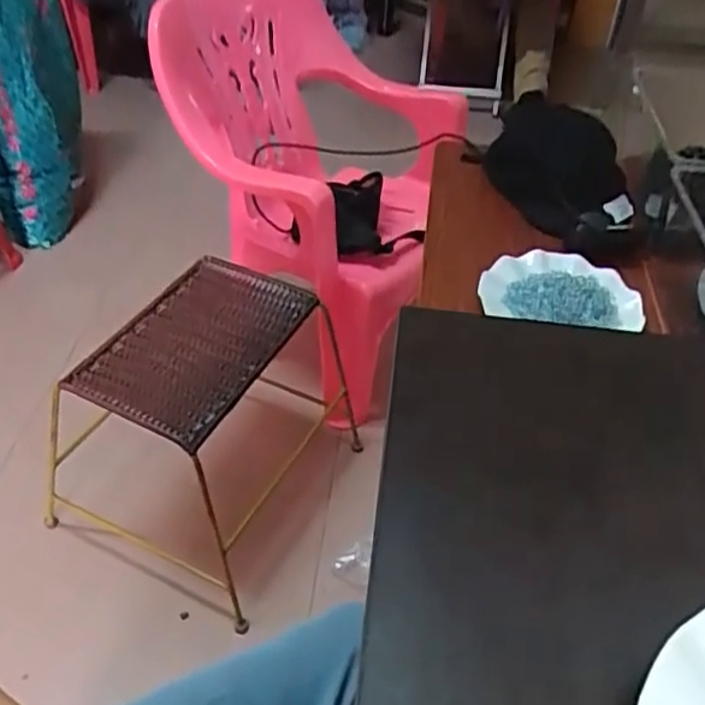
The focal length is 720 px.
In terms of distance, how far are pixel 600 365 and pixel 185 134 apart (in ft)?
2.697

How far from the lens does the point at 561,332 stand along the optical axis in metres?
0.501

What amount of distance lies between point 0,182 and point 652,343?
4.944 feet

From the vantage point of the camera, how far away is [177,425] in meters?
0.944

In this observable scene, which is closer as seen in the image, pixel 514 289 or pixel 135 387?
pixel 514 289

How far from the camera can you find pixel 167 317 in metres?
1.074

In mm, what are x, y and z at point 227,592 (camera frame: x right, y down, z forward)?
(-179, 345, 1031)

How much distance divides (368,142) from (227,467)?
0.739m

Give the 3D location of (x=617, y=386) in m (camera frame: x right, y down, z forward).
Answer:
(0.175, 0.023, 0.475)

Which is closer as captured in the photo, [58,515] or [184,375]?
[184,375]

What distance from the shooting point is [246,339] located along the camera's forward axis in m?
1.026

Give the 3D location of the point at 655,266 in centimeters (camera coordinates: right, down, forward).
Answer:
(38.5, -10.9, 91.3)

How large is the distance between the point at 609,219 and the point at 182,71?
0.669 meters

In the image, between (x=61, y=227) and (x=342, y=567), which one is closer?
(x=342, y=567)

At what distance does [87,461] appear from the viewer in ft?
3.534

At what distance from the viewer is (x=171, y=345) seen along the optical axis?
1023 millimetres

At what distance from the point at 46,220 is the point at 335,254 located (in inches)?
32.71

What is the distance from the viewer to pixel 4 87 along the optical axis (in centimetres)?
149.4

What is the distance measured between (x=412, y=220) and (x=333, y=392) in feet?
1.102

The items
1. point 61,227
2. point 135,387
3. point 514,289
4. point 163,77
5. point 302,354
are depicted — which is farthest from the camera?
point 61,227

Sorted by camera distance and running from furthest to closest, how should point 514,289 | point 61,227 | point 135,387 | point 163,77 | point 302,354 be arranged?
point 61,227 > point 302,354 > point 163,77 > point 135,387 > point 514,289

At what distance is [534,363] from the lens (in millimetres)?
490

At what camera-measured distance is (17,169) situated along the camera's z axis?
5.150 ft
